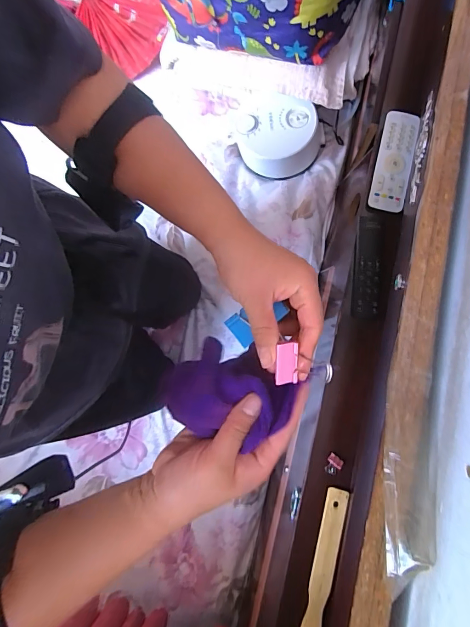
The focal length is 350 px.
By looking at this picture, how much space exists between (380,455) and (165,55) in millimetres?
978

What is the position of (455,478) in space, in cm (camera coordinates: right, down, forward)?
(19.0, 13.6, 29.3)

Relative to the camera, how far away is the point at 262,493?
82.3 centimetres

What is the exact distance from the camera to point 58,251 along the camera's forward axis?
11.92 inches

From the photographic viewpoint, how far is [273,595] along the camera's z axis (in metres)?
0.77

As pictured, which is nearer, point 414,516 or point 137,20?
point 414,516

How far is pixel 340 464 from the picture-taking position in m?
0.50

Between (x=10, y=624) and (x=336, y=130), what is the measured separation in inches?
35.03

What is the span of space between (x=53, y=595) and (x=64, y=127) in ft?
1.10

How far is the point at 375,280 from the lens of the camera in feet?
1.60

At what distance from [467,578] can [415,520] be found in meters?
0.07

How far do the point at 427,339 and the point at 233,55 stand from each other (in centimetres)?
73.0

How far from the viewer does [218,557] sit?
822 millimetres

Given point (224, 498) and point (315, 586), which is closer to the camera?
point (224, 498)

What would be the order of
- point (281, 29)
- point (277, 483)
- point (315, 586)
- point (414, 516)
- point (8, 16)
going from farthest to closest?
point (277, 483), point (281, 29), point (315, 586), point (414, 516), point (8, 16)

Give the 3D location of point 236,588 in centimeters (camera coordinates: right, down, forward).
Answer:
(2.3, 54.1, 82.1)

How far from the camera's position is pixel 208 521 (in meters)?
0.83

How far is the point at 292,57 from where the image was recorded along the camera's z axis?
2.061 ft

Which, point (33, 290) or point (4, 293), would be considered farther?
point (33, 290)

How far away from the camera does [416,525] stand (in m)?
0.33

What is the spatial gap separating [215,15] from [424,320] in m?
0.66

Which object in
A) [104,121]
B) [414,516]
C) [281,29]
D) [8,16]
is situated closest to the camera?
[8,16]

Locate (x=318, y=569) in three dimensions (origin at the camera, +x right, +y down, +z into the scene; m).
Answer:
(0.119, 0.322, 0.501)
